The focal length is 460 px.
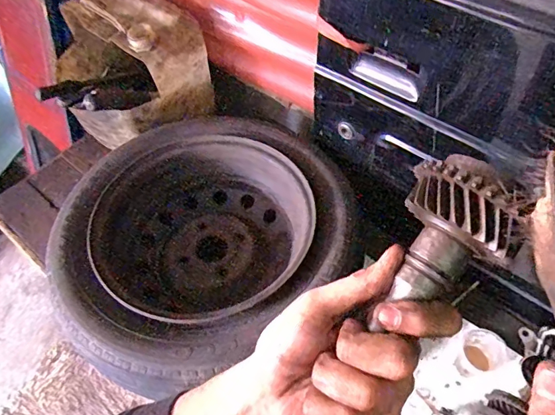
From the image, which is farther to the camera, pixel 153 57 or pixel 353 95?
pixel 153 57

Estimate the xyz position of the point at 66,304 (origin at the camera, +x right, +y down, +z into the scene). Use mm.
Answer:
(-319, 148, 690)

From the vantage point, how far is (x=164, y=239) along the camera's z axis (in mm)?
871

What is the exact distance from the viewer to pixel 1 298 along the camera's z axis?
1.695 m

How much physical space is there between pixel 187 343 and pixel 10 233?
59.3 centimetres

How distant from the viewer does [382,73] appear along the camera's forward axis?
2.276 ft

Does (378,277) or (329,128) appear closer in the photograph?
(378,277)

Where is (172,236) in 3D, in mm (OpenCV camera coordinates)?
(-202, 57, 883)

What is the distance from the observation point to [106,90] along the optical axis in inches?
39.79

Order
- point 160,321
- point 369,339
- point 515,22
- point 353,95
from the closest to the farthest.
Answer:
point 369,339
point 515,22
point 160,321
point 353,95

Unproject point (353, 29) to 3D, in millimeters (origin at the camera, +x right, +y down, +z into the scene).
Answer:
(112, -261, 677)

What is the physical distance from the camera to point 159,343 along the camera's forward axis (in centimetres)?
66.2

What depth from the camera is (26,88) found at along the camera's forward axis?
1368 millimetres

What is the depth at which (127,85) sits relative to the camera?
1040mm

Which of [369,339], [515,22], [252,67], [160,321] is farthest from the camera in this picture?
[252,67]

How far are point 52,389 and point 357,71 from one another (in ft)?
4.335

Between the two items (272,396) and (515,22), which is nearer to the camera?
(272,396)

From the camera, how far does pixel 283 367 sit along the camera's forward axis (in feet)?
0.833

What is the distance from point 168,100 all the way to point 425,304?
838 mm

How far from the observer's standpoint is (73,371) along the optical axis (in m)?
1.421

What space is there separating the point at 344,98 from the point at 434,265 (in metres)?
0.594

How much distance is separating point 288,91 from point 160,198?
1.217ft

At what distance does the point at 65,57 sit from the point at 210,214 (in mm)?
501
